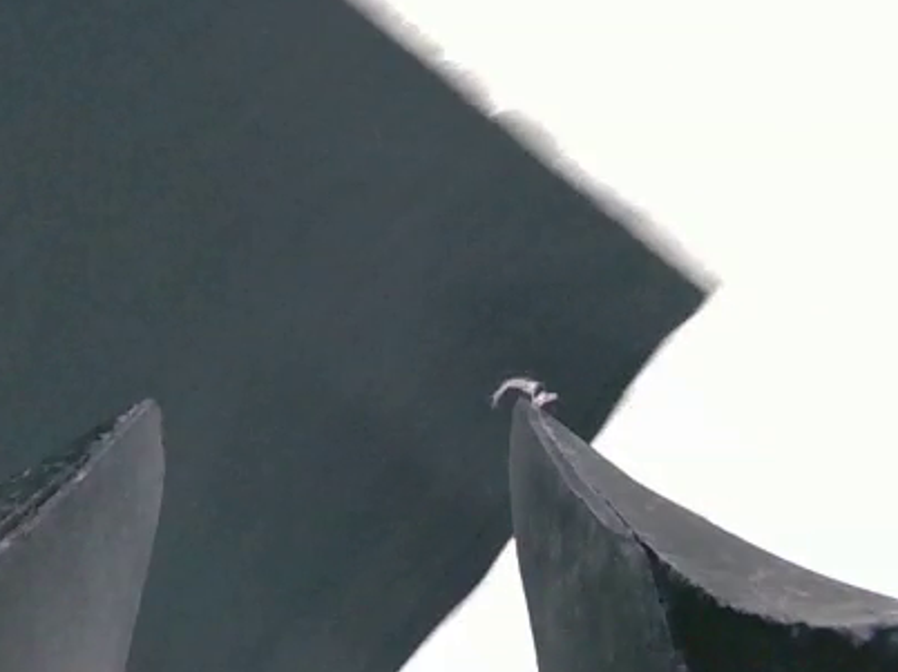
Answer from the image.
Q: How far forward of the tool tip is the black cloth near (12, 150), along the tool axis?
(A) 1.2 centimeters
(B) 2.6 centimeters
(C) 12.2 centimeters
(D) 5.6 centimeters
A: (C) 12.2 centimeters
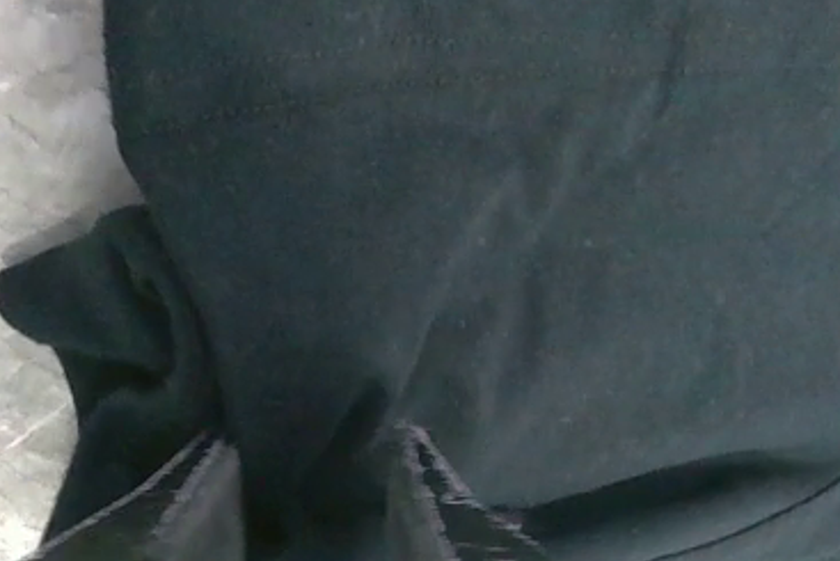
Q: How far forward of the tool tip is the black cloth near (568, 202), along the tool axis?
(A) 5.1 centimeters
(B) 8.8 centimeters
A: (A) 5.1 centimeters
